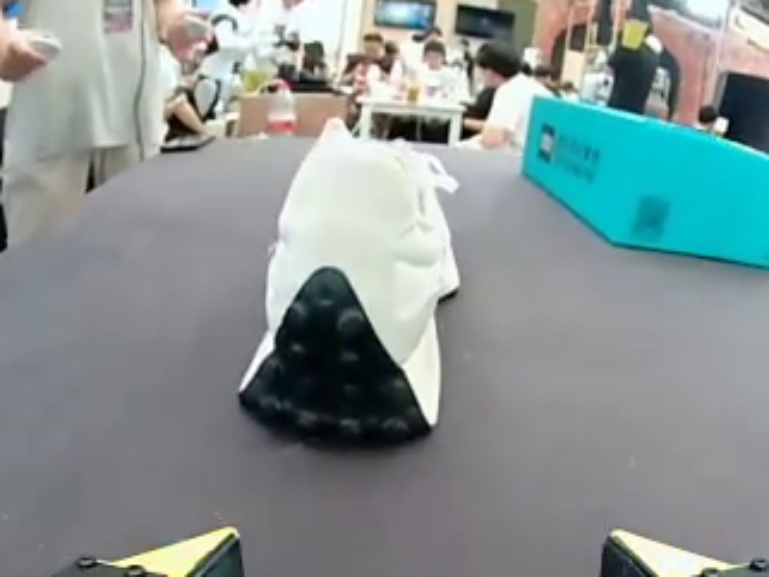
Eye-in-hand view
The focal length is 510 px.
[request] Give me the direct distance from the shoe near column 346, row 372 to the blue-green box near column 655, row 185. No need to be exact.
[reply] 0.44 m
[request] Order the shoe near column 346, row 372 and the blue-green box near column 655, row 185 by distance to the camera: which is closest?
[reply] the shoe
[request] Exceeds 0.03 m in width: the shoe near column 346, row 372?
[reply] yes
